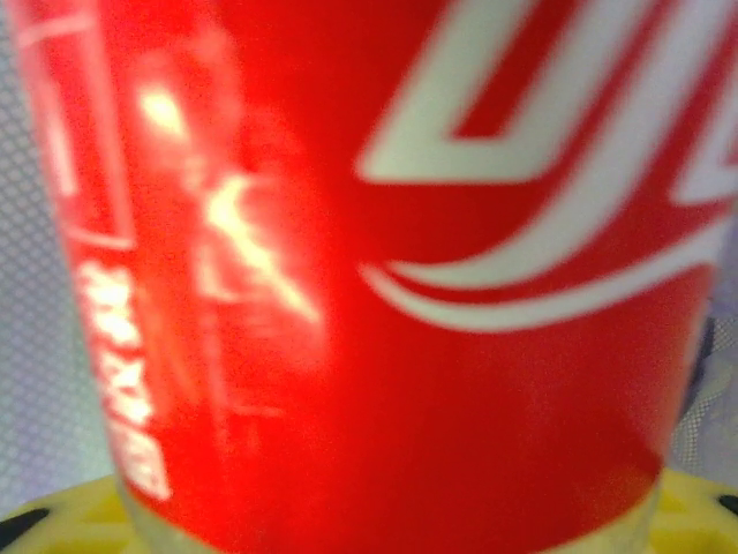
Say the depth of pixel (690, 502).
Roughly 0.063 m.
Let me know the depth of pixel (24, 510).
Close to 0.063 m.
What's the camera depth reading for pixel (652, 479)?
Maybe 0.071 m.
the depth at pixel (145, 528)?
Roughly 0.060 m.
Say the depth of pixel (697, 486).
About 0.066 m from the camera.
